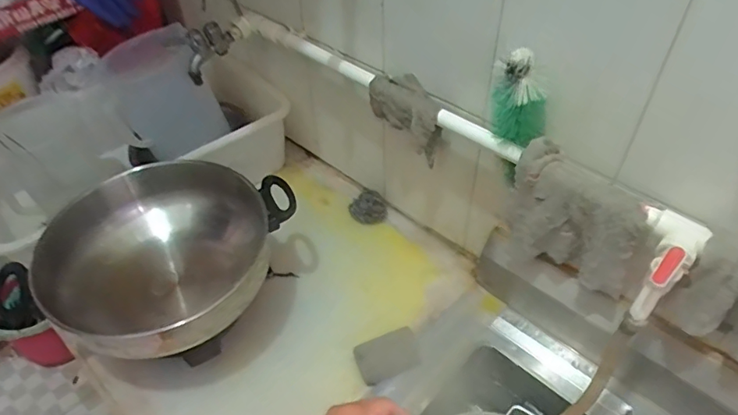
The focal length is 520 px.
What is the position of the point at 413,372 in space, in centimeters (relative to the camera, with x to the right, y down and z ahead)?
(7.4, 27.9, 87.6)

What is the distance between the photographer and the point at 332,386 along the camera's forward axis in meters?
0.81

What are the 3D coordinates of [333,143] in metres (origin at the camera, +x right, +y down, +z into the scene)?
(-0.074, -0.134, 1.078)

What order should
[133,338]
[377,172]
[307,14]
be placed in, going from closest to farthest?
1. [133,338]
2. [307,14]
3. [377,172]

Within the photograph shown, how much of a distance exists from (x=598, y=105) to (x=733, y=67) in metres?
0.14

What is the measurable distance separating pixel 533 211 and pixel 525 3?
27.0 cm

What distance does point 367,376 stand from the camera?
808 mm

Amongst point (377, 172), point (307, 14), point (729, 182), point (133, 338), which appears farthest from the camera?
point (377, 172)

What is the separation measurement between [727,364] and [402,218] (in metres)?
0.57

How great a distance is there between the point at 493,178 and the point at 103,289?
2.062ft

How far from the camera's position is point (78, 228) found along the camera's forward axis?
837 millimetres

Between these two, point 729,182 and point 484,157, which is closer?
point 729,182

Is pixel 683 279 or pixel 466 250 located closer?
pixel 683 279

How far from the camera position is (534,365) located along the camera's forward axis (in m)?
0.88

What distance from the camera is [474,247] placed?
38.94 inches

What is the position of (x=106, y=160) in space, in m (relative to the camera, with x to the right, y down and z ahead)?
(-0.597, -0.107, 1.180)

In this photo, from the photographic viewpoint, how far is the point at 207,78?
1.02 meters

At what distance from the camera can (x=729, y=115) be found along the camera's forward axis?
0.55m

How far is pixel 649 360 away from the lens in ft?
2.45

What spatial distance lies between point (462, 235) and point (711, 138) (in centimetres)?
48.4

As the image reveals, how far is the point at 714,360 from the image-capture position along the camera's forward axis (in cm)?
69.3

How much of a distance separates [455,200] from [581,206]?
309 millimetres

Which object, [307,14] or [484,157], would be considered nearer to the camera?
[484,157]
